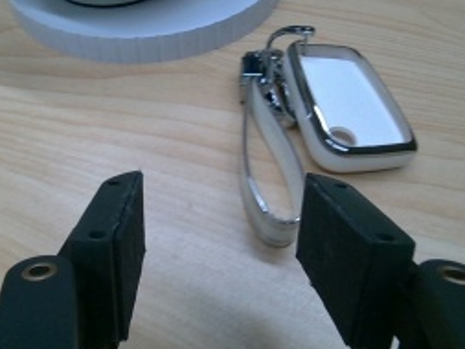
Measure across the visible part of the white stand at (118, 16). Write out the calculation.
True size ≈ 13.4 cm
Edges: (17, 16), (267, 16)
Size in pixels = 267 − 17 = 250 px
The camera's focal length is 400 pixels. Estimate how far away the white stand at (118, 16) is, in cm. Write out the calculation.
Depth = focal length × true size / size in pixels = 400 × 13.4 / 250 = 21.4 cm
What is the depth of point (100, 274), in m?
0.07
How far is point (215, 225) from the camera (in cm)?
15.0
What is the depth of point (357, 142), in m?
0.15
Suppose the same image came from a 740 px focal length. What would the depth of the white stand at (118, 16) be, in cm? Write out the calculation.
Depth = focal length × true size / size in pixels = 740 × 13.4 / 250 = 39.7 cm
